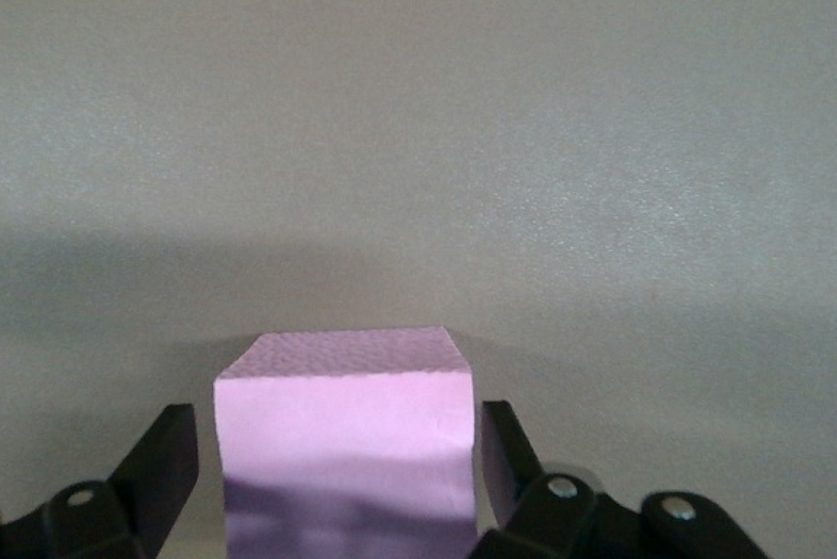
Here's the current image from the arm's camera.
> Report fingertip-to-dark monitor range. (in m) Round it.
no dark monitor in view
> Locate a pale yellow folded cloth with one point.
no pale yellow folded cloth visible
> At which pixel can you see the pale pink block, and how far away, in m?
(341, 420), 0.12 m
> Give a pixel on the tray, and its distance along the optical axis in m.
can't see any tray
